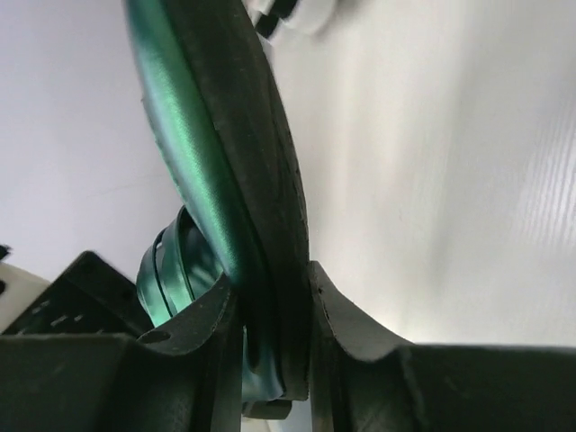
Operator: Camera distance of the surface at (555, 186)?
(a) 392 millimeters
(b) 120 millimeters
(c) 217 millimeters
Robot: c
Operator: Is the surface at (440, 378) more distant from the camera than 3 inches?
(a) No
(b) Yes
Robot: a
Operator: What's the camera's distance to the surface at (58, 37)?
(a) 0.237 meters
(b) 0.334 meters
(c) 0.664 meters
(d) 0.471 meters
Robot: c
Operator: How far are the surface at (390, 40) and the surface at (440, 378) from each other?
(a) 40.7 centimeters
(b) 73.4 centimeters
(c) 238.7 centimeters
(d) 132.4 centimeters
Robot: a
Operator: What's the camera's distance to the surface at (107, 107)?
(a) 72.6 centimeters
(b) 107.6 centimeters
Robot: a
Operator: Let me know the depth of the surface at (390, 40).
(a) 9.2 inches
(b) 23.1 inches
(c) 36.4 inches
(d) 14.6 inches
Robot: d
